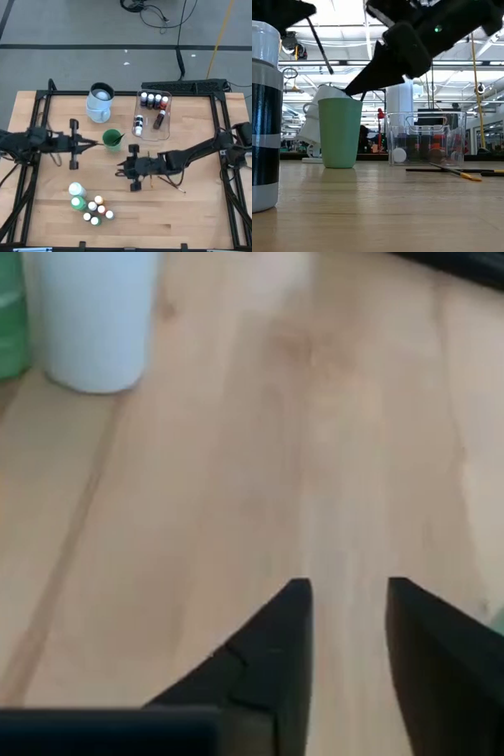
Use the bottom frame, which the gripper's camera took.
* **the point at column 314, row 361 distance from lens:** 0.324 m
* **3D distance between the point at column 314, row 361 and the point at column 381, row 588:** 0.149 m
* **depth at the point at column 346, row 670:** 0.219 m
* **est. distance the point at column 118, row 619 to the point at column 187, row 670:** 0.033 m
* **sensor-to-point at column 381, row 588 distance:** 0.245 m
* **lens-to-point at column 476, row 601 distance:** 0.254 m
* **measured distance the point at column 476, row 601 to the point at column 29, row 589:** 0.199 m
